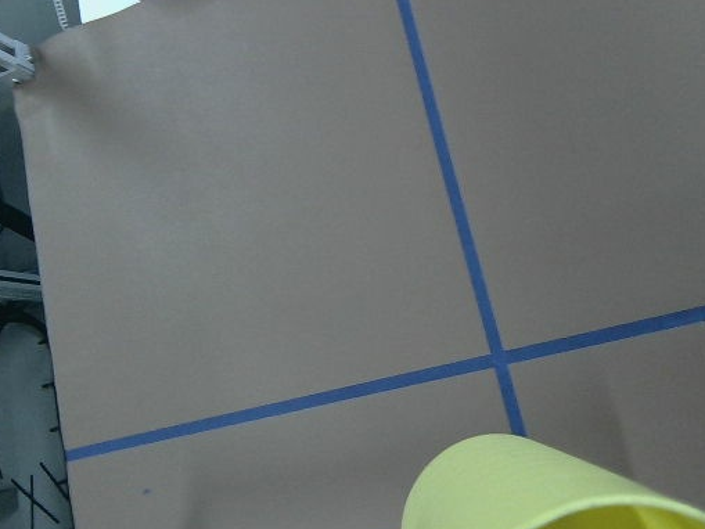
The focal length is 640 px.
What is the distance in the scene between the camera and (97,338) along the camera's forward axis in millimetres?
581

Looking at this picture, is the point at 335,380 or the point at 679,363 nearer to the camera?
the point at 679,363

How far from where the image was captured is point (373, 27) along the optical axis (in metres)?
0.529

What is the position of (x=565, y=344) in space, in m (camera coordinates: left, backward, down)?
(-0.151, -0.452, 0.056)

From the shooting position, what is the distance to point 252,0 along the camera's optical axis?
22.45 inches

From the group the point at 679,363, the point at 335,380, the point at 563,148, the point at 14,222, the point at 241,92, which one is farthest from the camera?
the point at 14,222

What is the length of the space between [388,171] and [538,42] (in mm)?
149

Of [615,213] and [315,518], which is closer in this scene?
[615,213]

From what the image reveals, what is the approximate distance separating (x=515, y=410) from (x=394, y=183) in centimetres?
19.4

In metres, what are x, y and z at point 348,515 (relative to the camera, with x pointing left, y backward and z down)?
(0.003, -0.488, 0.190)

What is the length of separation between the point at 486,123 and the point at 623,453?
0.837ft

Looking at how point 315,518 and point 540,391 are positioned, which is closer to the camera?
point 540,391

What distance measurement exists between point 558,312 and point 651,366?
70mm

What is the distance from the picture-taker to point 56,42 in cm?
63.8

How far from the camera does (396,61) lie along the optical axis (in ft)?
1.703

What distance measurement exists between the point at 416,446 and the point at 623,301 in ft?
0.597

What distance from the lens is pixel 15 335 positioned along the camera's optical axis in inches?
59.08

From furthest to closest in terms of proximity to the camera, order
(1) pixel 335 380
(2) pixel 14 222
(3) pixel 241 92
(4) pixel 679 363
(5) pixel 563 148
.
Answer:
1. (2) pixel 14 222
2. (3) pixel 241 92
3. (1) pixel 335 380
4. (5) pixel 563 148
5. (4) pixel 679 363

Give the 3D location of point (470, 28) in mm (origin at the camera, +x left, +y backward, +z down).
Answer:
(-92, -502, -186)

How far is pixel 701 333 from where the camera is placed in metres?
0.424

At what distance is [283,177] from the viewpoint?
0.540 m

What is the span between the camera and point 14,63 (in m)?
0.616

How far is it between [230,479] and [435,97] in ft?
1.137
